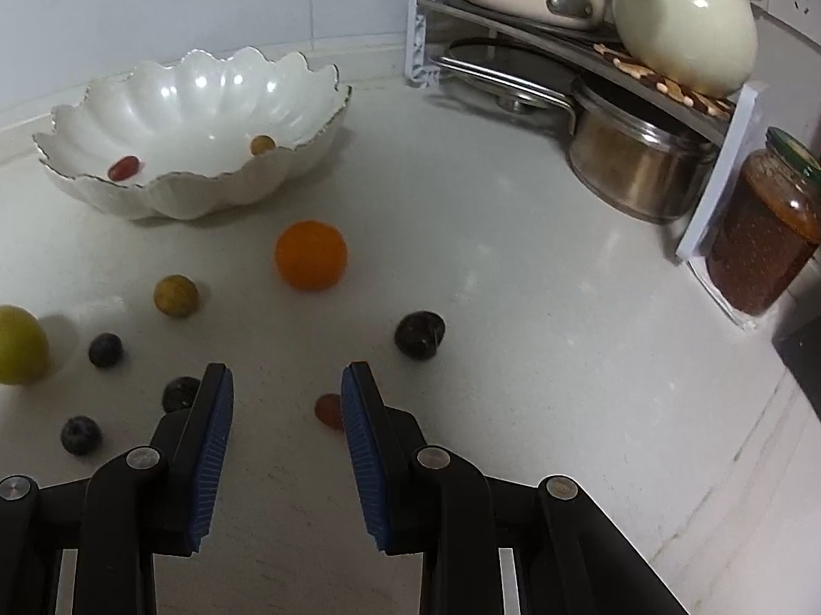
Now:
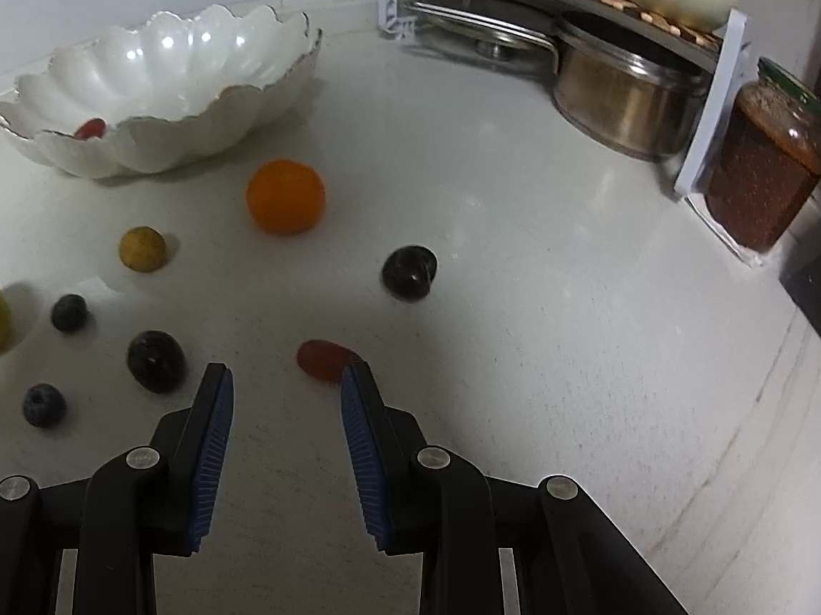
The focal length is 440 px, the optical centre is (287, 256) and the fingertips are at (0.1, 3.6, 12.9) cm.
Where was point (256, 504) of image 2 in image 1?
[271, 534]
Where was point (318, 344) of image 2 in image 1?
[335, 398]
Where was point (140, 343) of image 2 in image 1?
[176, 388]
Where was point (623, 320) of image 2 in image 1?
[614, 381]
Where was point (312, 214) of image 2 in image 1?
[335, 273]
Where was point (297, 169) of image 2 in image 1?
[323, 231]
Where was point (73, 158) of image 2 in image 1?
[110, 200]
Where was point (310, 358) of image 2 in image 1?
[327, 410]
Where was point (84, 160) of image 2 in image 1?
[121, 203]
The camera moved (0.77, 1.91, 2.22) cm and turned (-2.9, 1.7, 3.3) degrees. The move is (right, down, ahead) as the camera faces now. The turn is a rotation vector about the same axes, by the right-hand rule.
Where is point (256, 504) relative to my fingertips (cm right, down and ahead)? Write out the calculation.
In image 1: (271, 534)
Lens distortion: too large to triangulate
Depth by eye ≈ 15.2 cm
Right of the camera ≈ -1.2 cm
Down from the camera ≈ 9.7 cm
Offset = (right, down, depth) - fingertips = (-1.2, 9.7, 15.2) - (0.1, 3.6, 12.9) = (-1.3, 6.1, 2.3) cm
Is that point where the fingertips would close? no
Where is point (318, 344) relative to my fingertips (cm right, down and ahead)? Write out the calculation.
In image 1: (335, 398)
Lens distortion: too large to triangulate
Depth by eye ≈ 18.8 cm
Right of the camera = (x - centre x) × depth / focal length = (318 - 287) × 18.8 / 440 = 1.3 cm
Down from the camera = (y - centre y) × depth / focal length = (344 - 256) × 18.8 / 440 = 3.8 cm
Offset = (right, down, depth) - fingertips = (1.3, 3.8, 18.8) - (0.1, 3.6, 12.9) = (1.2, 0.2, 5.9) cm
Is that point where the fingertips would close? no
